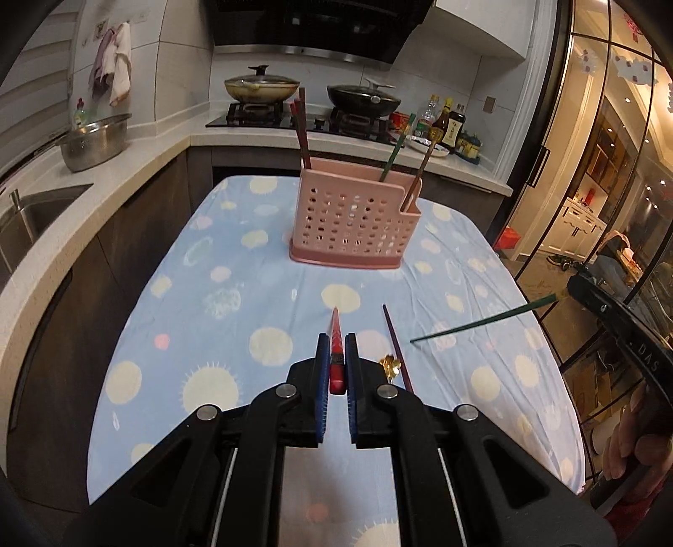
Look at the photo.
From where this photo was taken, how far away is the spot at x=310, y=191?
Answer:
Roughly 0.318m
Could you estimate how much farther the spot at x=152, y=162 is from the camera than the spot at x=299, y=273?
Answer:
Roughly 0.107m
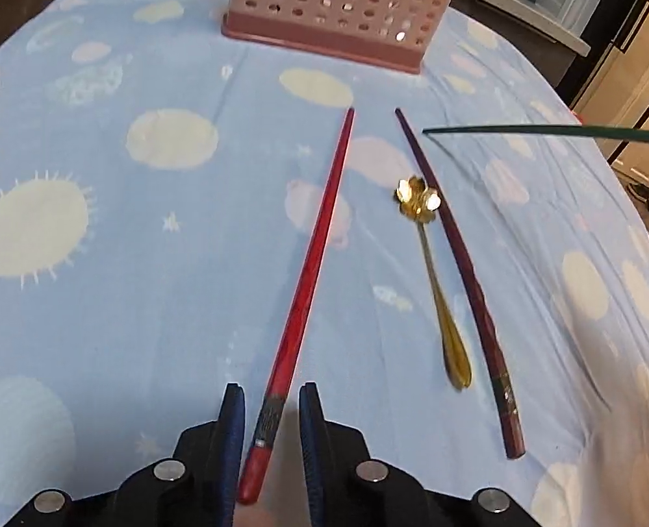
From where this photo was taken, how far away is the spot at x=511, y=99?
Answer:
Roughly 0.395m
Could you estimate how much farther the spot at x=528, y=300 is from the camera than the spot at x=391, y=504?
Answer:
Roughly 0.143m
